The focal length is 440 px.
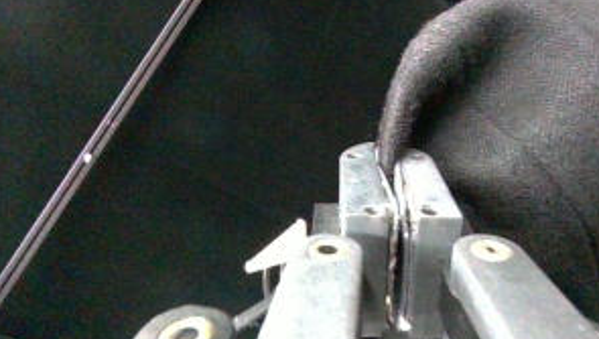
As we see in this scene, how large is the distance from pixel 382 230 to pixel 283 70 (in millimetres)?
1373

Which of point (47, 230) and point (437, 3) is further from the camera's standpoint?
point (437, 3)

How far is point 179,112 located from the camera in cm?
133.7

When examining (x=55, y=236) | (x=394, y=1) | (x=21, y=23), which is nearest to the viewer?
(x=21, y=23)

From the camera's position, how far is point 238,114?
139.7 cm

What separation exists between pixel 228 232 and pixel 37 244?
51.8 cm

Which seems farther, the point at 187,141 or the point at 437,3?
the point at 437,3

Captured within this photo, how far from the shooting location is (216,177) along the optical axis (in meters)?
1.419

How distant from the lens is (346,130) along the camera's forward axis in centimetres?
153.7

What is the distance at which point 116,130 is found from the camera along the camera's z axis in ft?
4.216

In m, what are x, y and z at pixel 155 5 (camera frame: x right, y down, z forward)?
(-0.396, -0.457, 1.243)

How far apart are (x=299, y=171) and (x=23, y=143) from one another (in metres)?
0.783

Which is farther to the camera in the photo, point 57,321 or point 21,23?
point 57,321

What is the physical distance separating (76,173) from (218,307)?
625 millimetres

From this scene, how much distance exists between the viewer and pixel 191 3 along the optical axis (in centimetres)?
125.0

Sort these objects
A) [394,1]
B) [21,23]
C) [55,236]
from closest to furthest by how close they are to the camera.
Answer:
[21,23]
[55,236]
[394,1]

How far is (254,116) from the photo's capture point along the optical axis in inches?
55.78

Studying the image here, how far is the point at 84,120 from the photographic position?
4.114 feet

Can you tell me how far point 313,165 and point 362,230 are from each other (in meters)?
1.439

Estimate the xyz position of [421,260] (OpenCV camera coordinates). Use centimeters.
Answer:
(2.3, 1.7, 8.1)

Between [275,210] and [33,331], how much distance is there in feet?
2.529

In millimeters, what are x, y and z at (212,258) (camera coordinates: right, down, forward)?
(-279, 288, 1475)

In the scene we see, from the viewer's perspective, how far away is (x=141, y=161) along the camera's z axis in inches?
52.52
